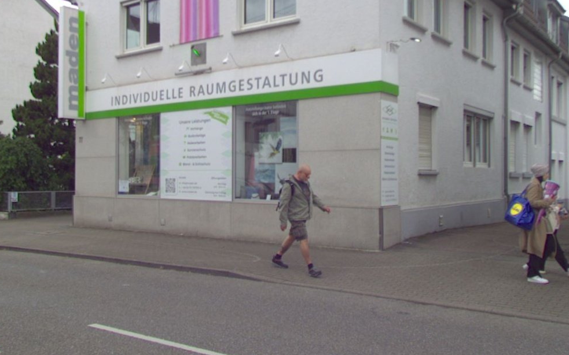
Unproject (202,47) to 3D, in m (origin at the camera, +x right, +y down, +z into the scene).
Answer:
(-2.00, -3.07, 13.79)

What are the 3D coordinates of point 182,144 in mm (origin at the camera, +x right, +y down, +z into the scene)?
(-2535, -805, 14119)

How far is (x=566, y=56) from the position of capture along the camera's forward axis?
24.9 meters

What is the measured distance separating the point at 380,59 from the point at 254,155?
168 inches

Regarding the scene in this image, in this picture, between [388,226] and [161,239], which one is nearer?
[388,226]

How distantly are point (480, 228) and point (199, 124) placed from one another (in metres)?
7.59

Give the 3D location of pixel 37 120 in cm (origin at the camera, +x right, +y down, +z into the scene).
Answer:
(-1012, -226, 2279)

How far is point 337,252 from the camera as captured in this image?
11370 millimetres

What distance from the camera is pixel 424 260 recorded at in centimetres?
1015

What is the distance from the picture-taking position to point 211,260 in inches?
410

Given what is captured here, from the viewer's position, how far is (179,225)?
1412cm

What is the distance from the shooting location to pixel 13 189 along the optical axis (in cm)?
1950

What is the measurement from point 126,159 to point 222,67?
170 inches

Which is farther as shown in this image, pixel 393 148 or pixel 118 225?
pixel 118 225

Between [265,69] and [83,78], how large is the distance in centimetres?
642

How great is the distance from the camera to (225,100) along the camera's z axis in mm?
13296

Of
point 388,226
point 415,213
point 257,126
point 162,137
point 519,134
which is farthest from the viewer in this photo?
point 519,134

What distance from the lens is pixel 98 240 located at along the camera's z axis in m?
13.5

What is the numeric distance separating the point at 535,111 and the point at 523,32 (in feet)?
10.1

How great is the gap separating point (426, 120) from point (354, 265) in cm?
502

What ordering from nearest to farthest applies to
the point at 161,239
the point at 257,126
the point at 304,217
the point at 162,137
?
the point at 304,217, the point at 161,239, the point at 162,137, the point at 257,126

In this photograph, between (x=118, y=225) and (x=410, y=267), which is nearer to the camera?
(x=410, y=267)

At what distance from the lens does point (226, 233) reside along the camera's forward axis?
13.3m
